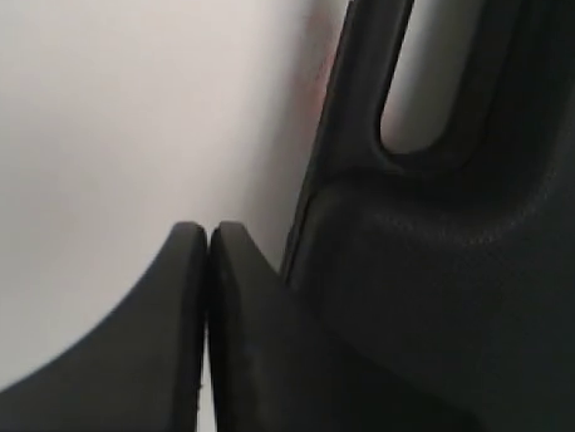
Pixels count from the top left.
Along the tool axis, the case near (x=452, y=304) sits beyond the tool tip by 2.4 cm.
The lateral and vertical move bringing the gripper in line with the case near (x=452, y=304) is 5.9 cm to the right and 1.9 cm down.
